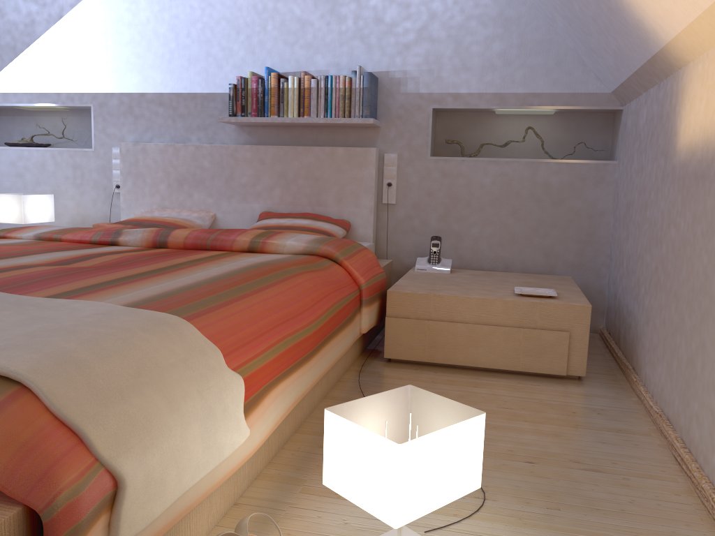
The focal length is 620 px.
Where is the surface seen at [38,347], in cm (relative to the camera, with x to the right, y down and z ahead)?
(-55, 14, 107)

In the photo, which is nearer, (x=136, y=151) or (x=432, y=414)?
(x=432, y=414)

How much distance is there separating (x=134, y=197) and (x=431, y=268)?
1.94m

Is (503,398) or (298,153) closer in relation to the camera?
(503,398)

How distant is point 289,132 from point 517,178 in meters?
1.37

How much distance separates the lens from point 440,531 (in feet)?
4.77

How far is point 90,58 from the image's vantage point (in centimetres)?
397

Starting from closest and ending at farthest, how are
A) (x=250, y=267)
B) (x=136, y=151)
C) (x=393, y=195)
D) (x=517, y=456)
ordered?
(x=517, y=456) < (x=250, y=267) < (x=393, y=195) < (x=136, y=151)

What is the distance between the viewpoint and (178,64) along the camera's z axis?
3833 millimetres

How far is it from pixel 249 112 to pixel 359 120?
67cm

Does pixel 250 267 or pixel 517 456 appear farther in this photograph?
pixel 250 267

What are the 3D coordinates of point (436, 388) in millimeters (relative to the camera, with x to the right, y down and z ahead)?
(314, 478, 2457)

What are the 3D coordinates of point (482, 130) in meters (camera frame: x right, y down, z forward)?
(0.76, -0.84, 3.75)

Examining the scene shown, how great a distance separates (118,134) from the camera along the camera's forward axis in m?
3.99

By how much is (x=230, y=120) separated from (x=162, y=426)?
276 cm

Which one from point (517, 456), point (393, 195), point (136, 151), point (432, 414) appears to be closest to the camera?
point (432, 414)

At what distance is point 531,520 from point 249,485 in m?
0.72

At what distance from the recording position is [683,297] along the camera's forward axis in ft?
6.54

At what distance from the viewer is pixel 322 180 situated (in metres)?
3.61

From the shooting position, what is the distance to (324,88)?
344 centimetres

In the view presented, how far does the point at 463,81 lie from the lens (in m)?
3.45

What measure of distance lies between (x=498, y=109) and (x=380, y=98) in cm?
68

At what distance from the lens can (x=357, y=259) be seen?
2.68 metres
